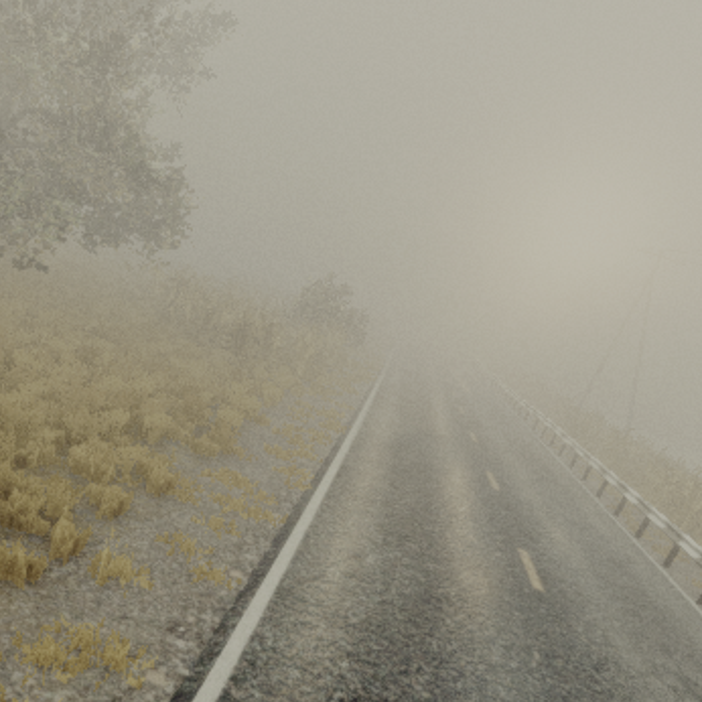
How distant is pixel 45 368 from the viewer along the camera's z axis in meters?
12.2

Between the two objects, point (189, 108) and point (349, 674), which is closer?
point (349, 674)

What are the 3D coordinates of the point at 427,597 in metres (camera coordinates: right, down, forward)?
(0.95, 3.18, 8.18)

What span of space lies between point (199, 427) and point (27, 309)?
26.0 ft

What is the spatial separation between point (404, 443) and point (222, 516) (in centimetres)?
924

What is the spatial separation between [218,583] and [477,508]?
776cm

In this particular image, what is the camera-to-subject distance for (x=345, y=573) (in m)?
8.04

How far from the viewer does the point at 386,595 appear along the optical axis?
25.6ft

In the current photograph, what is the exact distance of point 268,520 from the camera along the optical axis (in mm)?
9164

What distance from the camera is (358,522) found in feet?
33.1

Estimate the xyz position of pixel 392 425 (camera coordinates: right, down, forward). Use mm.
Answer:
(1117, 2303, 19526)

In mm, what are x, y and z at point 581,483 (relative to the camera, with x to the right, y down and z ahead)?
(7232, 4469, 22028)

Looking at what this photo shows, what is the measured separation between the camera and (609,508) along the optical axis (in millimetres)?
20453

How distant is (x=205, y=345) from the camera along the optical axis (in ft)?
69.9

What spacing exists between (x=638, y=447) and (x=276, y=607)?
84.1 feet

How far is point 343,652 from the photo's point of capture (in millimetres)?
6150

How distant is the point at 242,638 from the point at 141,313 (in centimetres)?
1798

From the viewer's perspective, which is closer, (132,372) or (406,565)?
(406,565)

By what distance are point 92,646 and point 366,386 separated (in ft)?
72.8

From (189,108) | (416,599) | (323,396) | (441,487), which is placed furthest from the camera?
(189,108)

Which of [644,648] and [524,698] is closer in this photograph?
[524,698]

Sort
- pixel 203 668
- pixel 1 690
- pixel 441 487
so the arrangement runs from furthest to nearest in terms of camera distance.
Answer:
pixel 441 487 > pixel 203 668 > pixel 1 690
